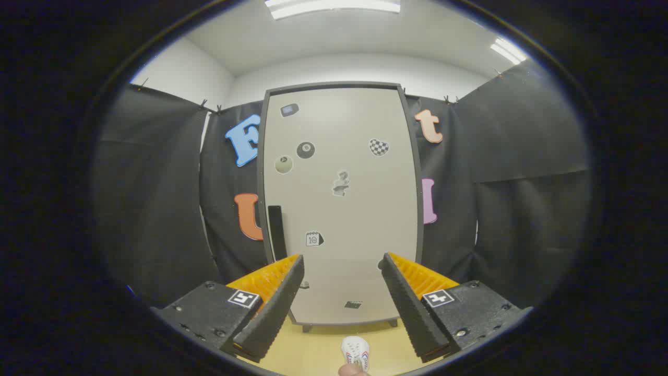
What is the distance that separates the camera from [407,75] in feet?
4.06

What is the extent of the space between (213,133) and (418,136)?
161.2cm

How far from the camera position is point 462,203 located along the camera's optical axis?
37.16 inches

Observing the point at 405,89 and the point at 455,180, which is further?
the point at 405,89

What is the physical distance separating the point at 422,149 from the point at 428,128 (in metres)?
0.20

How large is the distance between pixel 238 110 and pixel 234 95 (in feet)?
2.35

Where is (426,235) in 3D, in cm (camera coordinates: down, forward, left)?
(36.0, 117.6, -67.5)

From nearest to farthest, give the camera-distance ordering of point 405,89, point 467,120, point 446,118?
point 467,120 < point 446,118 < point 405,89

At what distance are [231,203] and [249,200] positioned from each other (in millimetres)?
163

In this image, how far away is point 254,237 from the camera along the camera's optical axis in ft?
3.32

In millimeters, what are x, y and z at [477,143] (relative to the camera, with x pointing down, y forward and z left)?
(-346, 719, -820)

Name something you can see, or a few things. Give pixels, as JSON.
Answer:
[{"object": "black vertical handle", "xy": [275, 232]}, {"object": "white shoe", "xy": [355, 351]}, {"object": "shoe cabinet door", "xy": [338, 203]}, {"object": "yellow floor", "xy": [313, 350]}, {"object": "black cloth wall", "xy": [522, 209]}]

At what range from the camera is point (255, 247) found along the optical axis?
3.359 feet

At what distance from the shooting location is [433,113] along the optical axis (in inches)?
41.05

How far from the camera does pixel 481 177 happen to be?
2.448 ft

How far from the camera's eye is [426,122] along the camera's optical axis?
1.07 meters

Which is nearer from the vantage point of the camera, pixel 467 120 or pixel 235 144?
pixel 467 120

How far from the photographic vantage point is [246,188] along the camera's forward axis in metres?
1.04
